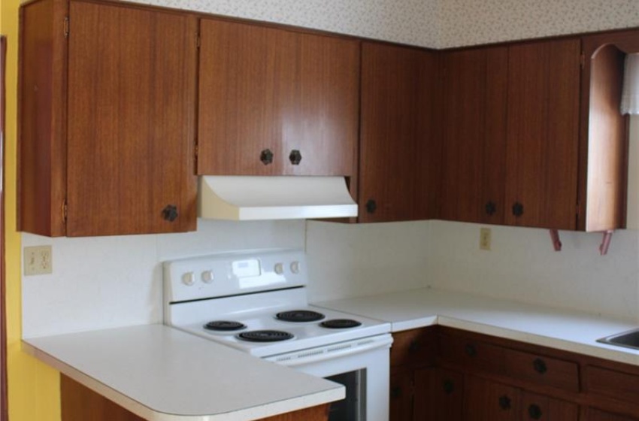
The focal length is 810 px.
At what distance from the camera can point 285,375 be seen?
250 centimetres

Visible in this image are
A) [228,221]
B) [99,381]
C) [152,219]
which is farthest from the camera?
[228,221]

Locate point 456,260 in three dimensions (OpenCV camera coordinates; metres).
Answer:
(0.70, 0.26, 4.16)

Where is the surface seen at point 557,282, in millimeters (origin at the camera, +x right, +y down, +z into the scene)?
(1087, 328, 3705)

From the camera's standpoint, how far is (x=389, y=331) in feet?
11.0

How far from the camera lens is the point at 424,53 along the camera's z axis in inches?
147

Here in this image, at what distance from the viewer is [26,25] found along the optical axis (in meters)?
2.84

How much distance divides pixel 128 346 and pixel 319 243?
3.93 ft

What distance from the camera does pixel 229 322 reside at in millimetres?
3264

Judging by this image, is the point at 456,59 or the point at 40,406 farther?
the point at 456,59

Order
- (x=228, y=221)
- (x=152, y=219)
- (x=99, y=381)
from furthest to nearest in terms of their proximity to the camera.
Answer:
1. (x=228, y=221)
2. (x=152, y=219)
3. (x=99, y=381)

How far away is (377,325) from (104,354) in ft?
3.63

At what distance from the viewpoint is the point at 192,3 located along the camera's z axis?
10.4 feet

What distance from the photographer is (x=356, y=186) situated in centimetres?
347

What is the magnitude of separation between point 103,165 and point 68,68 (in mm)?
340

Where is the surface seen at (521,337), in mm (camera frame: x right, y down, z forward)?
(795, 502, 3195)

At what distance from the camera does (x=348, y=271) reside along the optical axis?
3.91 m

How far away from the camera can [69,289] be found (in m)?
3.02

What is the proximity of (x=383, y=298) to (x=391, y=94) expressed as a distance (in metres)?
1.00

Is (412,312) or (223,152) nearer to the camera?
(223,152)

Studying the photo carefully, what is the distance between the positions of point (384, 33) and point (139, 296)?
169cm

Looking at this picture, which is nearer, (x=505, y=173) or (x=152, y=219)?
(x=152, y=219)

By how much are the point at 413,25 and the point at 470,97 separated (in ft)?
1.78
